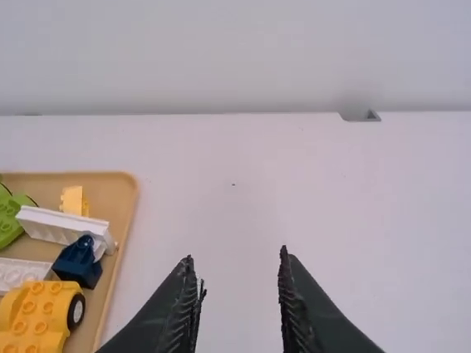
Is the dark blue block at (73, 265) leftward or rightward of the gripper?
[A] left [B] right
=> A
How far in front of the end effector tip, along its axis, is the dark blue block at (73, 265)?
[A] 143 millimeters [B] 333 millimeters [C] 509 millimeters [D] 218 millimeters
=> A
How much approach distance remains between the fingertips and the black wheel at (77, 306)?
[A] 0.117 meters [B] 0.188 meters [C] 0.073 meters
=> A
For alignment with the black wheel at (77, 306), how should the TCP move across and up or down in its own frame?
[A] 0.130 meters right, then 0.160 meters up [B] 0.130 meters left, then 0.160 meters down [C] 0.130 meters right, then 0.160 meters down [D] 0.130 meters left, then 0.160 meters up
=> B
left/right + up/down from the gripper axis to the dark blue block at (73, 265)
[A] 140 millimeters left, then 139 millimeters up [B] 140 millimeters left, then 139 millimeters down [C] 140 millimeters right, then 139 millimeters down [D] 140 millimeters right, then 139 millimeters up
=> B
